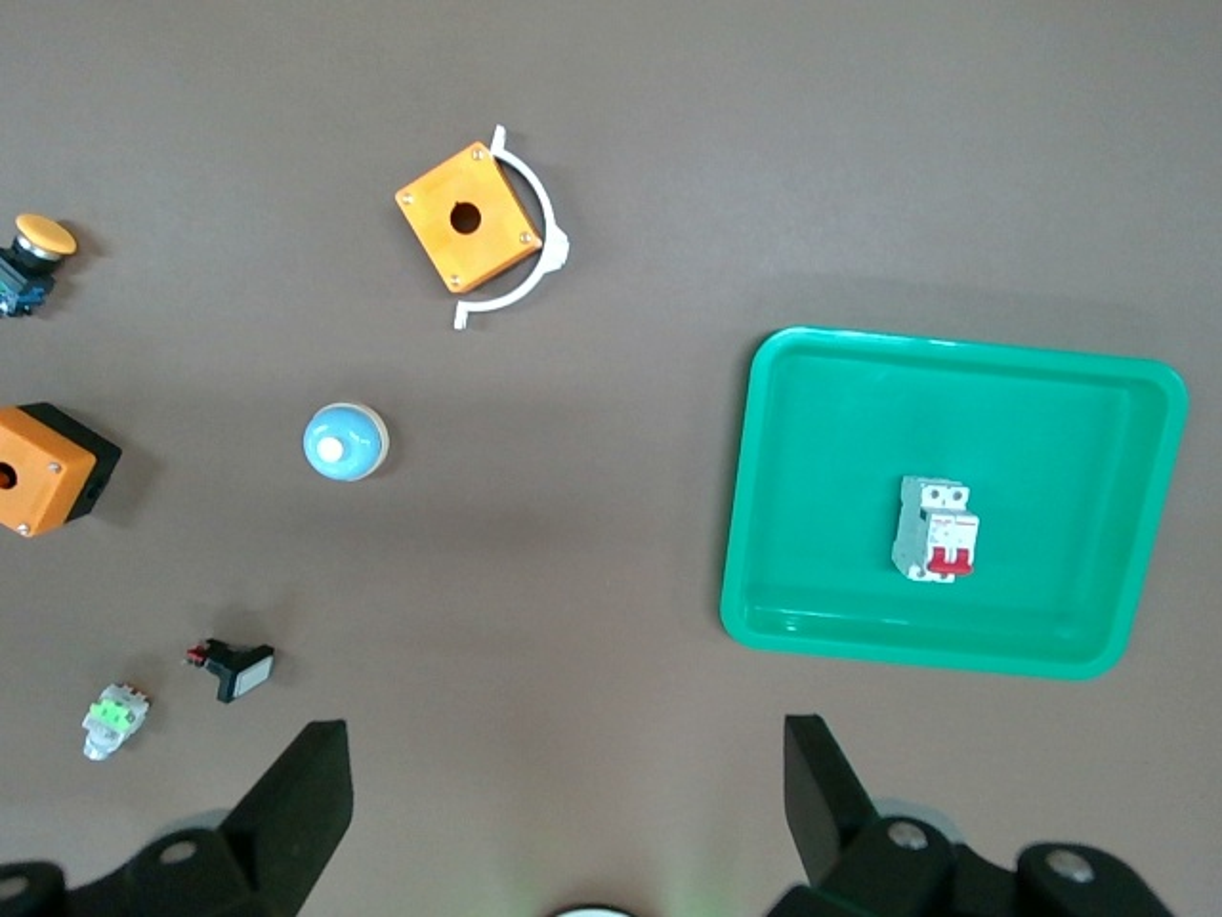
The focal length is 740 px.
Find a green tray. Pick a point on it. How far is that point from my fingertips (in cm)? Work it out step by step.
Where the fingertips would meet: pixel (566, 730), depth ≈ 16.4 cm
Green tray: pixel (1062, 440), depth ≈ 59.1 cm
Ahead = object depth - fingertip depth = 59.1 - 16.4 = 42.7 cm
Right of the fingertips ≈ 37.1 cm
Down from the fingertips ≈ -7.7 cm
Total distance = √(ahead² + right² + down²) = √(42.7² + 37.1² + (-7.7)²) = 57.1 cm
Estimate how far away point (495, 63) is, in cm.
54.8
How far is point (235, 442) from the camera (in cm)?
61.7
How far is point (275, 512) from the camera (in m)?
0.629
